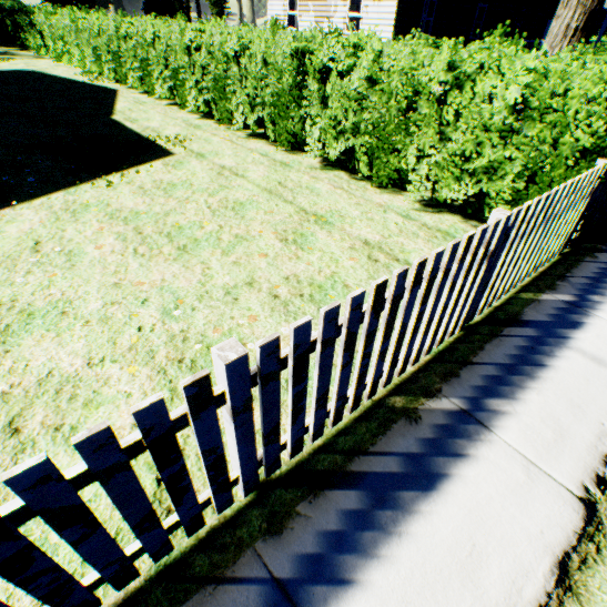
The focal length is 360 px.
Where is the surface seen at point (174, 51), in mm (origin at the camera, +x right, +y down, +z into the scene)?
(-3722, -7283, 10340)

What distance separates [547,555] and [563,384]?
1494 millimetres

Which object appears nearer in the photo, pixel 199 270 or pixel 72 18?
pixel 199 270

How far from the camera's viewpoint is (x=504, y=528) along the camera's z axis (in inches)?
83.6

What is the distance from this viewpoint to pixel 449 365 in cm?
313

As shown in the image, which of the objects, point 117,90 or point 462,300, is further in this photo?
point 117,90

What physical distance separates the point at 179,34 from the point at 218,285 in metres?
9.68

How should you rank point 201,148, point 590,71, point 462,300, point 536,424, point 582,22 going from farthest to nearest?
point 201,148 > point 582,22 > point 590,71 > point 462,300 > point 536,424

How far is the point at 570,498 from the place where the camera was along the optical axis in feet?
7.47

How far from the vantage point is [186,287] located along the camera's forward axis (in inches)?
160

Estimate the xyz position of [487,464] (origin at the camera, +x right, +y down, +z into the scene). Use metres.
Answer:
(1.27, 1.11, 2.44)

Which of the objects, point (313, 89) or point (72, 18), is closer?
point (313, 89)

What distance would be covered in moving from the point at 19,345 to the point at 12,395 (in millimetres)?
622

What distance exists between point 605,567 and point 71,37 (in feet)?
77.5

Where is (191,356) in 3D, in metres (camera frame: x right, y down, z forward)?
(-1.03, 0.49, 3.25)

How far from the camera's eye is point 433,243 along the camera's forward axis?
5.13 metres

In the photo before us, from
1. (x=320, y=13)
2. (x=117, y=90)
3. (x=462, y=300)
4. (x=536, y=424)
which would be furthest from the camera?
(x=320, y=13)

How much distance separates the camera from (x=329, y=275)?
14.3 ft

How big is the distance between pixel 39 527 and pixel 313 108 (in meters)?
7.41

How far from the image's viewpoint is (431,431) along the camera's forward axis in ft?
8.61

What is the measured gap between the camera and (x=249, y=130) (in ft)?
32.6

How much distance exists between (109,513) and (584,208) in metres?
5.82

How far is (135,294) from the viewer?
394 cm
